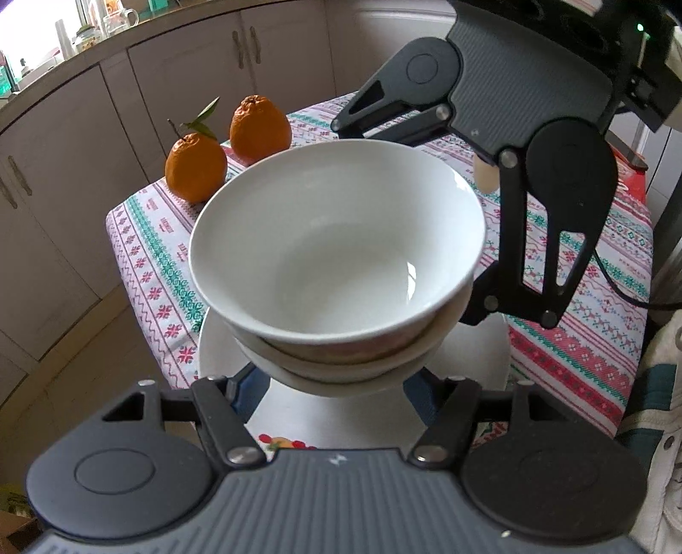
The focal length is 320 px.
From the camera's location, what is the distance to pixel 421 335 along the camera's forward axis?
96 mm

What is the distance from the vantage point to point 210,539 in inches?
1.41

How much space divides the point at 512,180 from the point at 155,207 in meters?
0.403

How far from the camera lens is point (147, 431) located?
0.060 m

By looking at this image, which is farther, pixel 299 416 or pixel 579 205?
pixel 299 416

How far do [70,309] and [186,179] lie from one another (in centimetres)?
90.5

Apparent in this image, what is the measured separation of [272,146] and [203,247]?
11.91 inches

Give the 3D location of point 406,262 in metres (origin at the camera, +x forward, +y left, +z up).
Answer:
(0.144, -0.031, 0.011)

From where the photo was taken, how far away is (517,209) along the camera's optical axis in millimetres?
113

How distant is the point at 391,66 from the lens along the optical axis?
13.7 centimetres

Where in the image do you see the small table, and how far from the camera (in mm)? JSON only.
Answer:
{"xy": [149, 239], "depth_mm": 314}

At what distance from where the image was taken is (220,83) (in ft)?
2.706

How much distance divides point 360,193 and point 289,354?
0.091m

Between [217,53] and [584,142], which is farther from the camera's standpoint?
[217,53]

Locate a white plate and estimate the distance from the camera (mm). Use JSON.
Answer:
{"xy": [222, 350], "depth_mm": 185}

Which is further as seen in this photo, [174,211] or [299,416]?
[174,211]

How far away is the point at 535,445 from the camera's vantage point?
5.6 centimetres

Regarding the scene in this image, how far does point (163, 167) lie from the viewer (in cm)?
85.1

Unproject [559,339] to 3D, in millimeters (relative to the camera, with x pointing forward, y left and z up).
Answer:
(201, -171, -41)
